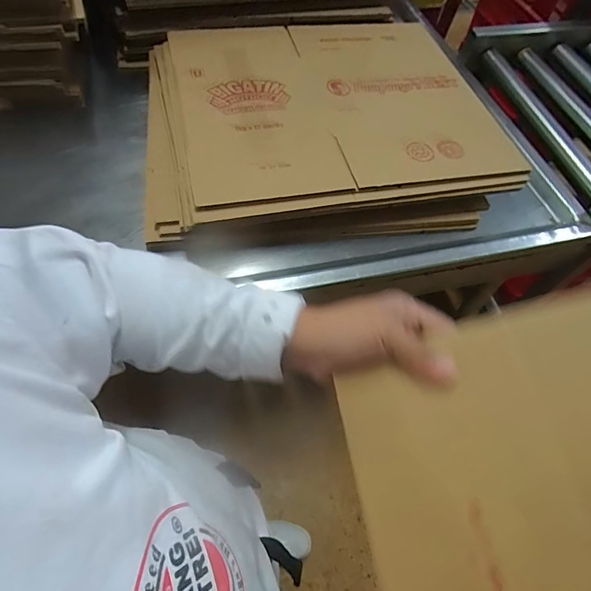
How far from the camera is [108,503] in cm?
17.8

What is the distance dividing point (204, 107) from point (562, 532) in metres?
0.733

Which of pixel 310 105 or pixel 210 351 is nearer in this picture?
pixel 210 351

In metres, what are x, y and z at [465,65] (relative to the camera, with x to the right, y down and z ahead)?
(0.421, -0.570, 1.007)

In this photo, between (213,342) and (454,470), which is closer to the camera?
(454,470)

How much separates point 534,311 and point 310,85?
0.651 metres

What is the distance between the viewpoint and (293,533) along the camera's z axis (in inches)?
43.67

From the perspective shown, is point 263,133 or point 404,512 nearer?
point 404,512

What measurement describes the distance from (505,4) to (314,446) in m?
1.783

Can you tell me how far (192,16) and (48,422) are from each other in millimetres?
938

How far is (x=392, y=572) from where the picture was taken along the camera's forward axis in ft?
0.835

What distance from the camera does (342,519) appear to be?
3.977 ft

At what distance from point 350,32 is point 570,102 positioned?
0.613 m

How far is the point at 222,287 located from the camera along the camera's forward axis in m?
0.318

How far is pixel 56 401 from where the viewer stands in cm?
19.3

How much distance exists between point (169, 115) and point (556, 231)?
73.7cm

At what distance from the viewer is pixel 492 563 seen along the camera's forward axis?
0.800 feet

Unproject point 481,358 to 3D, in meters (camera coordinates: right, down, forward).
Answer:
(0.124, 0.042, 0.270)

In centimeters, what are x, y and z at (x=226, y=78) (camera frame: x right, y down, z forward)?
(-13.2, -41.4, 77.6)

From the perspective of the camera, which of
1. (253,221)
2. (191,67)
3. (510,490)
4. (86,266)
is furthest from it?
(191,67)

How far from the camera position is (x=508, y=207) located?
76.9 centimetres

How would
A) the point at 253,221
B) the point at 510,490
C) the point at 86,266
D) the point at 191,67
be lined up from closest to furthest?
1. the point at 510,490
2. the point at 86,266
3. the point at 253,221
4. the point at 191,67

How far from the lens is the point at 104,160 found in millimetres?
749
